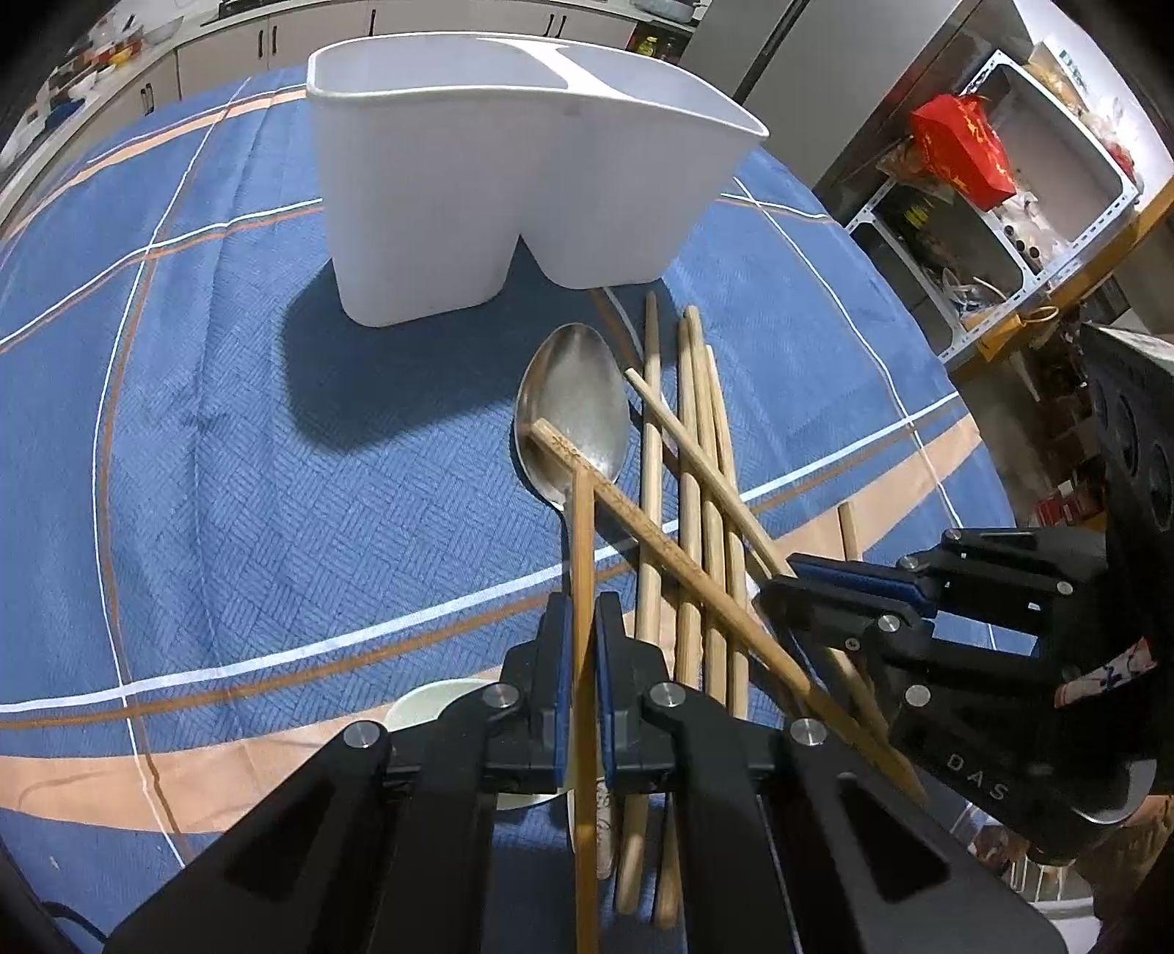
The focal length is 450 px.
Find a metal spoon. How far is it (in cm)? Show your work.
Location: (579, 410)
Endpoints: (559, 509), (585, 324)
Size in pixels = √((585 - 559)² + (509 - 324)²) = 187 px
Real size ≈ 6.2 cm
Depth = focal length · real size / size in pixels = 450 · 6.2 / 187 = 14.9 cm
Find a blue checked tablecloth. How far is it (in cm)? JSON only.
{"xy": [219, 456], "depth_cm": 11.0}
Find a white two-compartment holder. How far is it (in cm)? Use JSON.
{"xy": [513, 169], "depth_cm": 10.3}
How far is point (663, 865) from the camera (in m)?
0.10
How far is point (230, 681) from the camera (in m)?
0.09
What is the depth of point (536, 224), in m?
0.15
